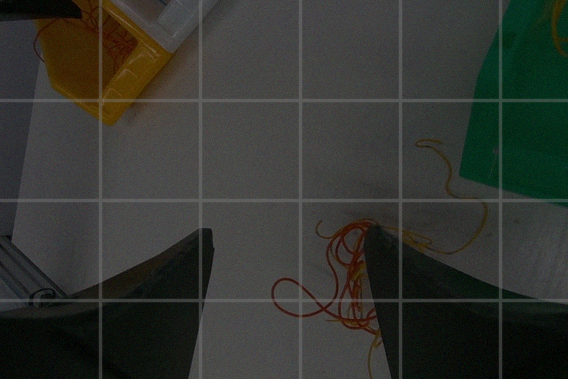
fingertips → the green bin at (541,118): 163 mm.
